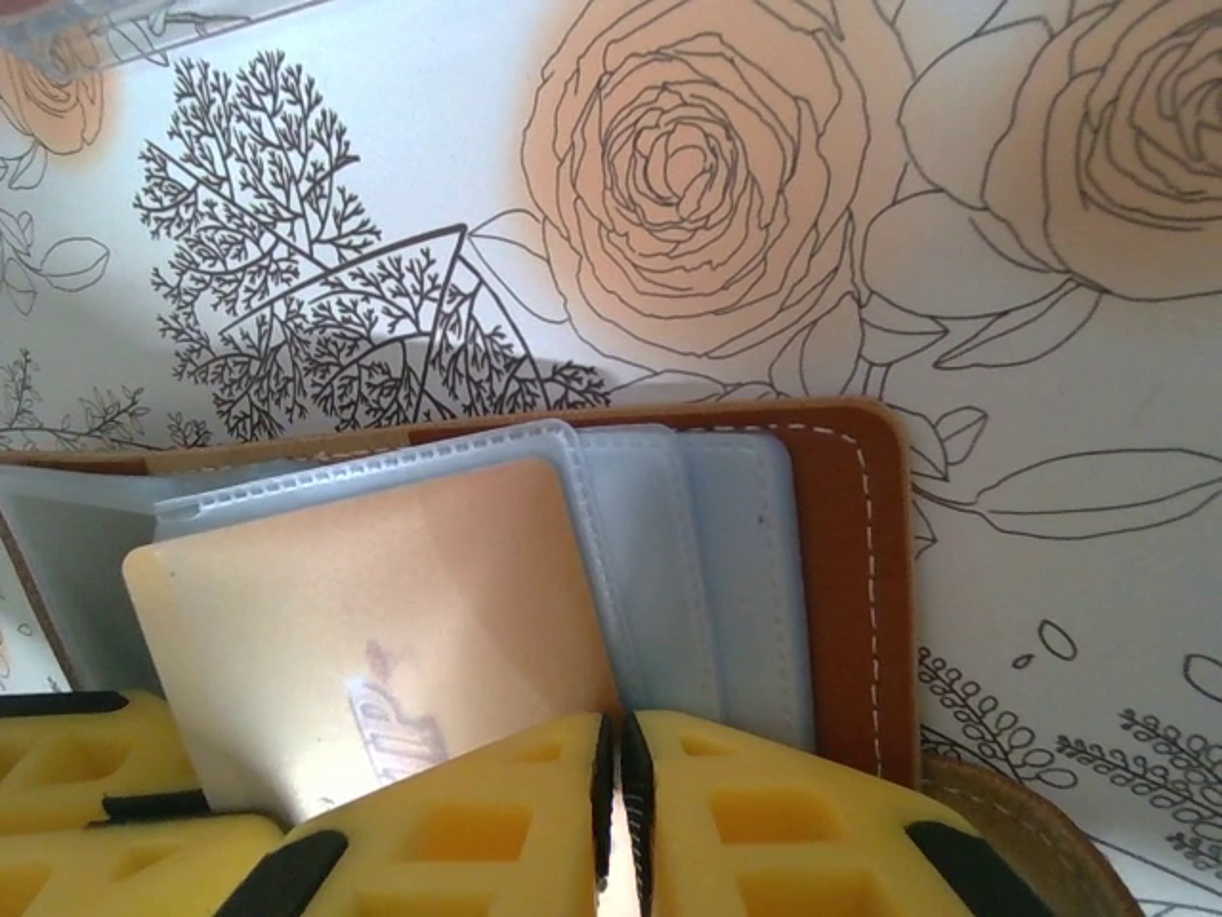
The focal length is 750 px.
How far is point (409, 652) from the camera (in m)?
0.090
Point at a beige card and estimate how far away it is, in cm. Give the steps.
Location: (350, 644)
Edge pixels: (169, 697), (586, 587)
Apparent size = √((586 - 169)² + (697 - 587)²) = 431 px
Physical size ≈ 5.4 cm
Depth = focal length · physical size / apparent size = 750 · 5.4 / 431 = 9.4 cm
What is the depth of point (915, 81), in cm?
6.4
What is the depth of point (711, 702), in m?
0.088
